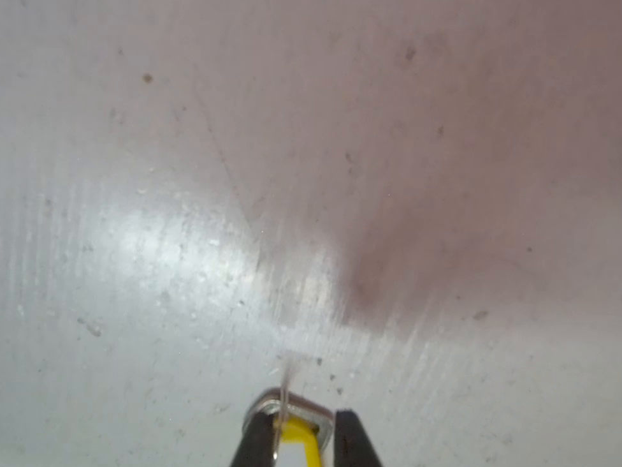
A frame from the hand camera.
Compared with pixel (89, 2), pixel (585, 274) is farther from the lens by 2.6 centimetres.
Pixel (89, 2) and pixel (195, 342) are 8.1 centimetres apart.
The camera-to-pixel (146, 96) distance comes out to 8.8 centimetres.
